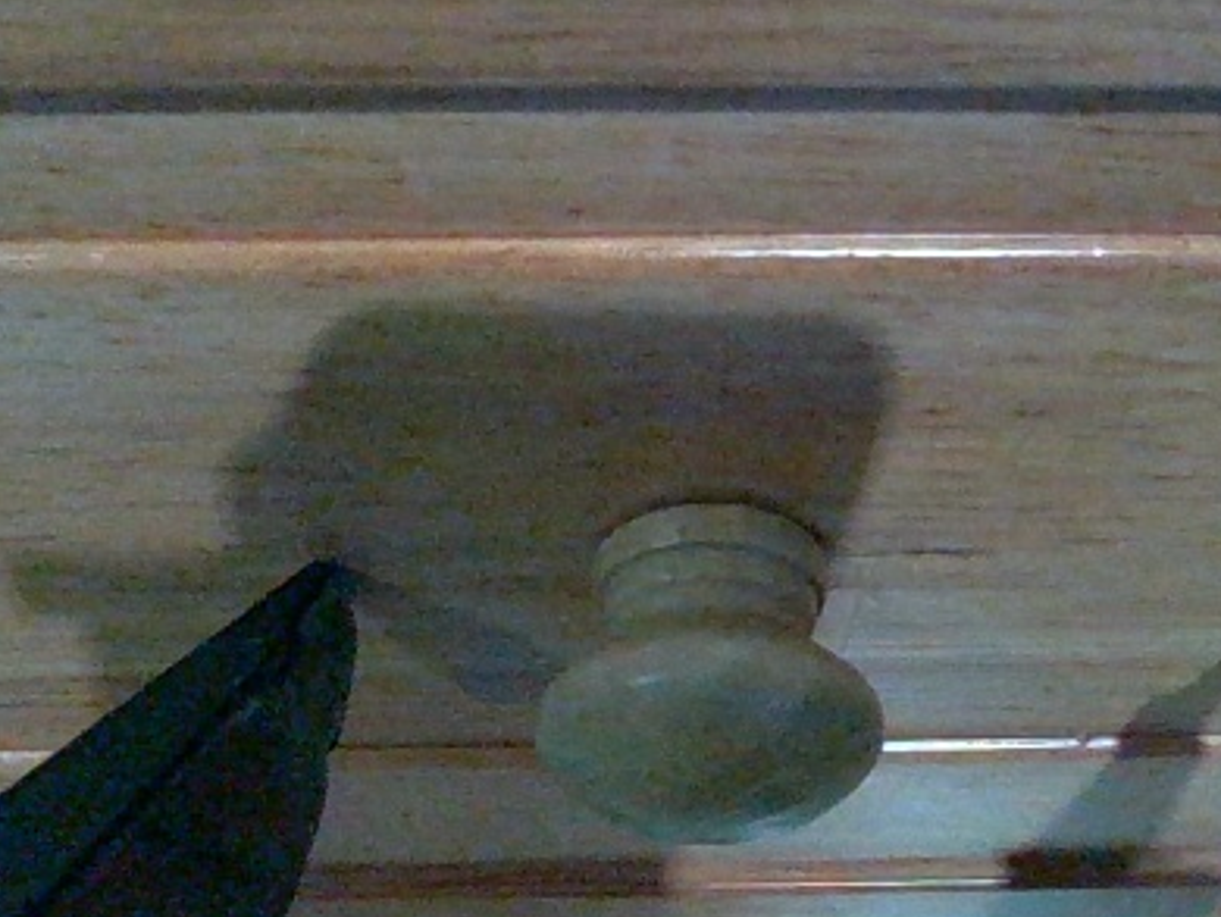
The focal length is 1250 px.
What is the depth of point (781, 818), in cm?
8.7
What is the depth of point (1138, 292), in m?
0.078
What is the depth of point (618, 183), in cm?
7.1
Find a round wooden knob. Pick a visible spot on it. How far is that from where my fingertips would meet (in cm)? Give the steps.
Where the fingertips would meet: pixel (844, 619), depth ≈ 10.2 cm
Round wooden knob: pixel (712, 696), depth ≈ 8.1 cm
Ahead = object depth - fingertip depth = 8.1 - 10.2 = -2.1 cm
Right of the fingertips ≈ -1.0 cm
Down from the fingertips ≈ 0.1 cm
Straight-line distance = √(ahead² + right² + down²) = √((-2.1)² + (-1.0)² + 0.1²) = 2.3 cm
